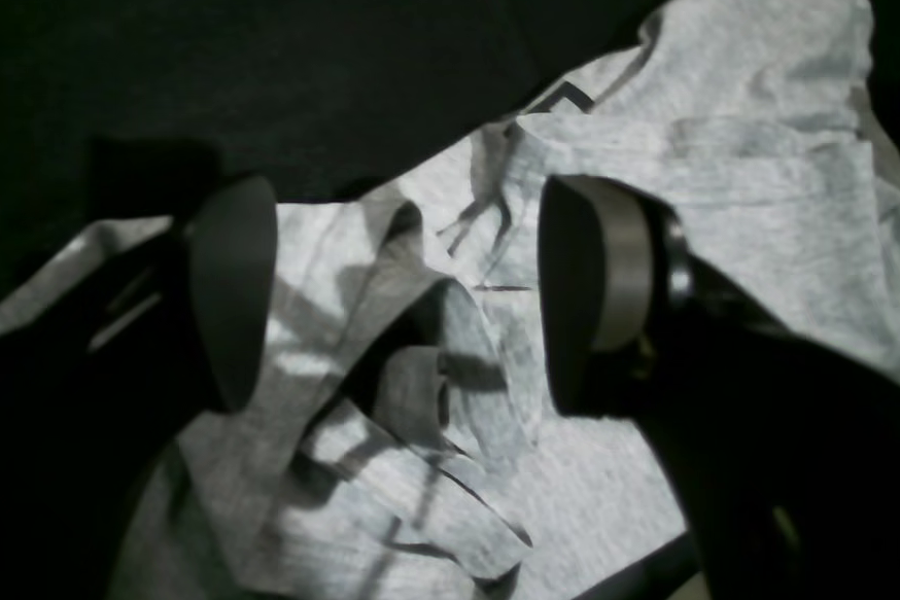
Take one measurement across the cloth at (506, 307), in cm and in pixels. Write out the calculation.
Actual size ≈ 18.1 cm
Endpoints: (428, 162), (642, 557)
Size in pixels = sqrt((642 - 428)^2 + (557 - 162)^2) = 449 px
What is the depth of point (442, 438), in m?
0.191
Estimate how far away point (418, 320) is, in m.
0.200
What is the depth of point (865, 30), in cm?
26.2
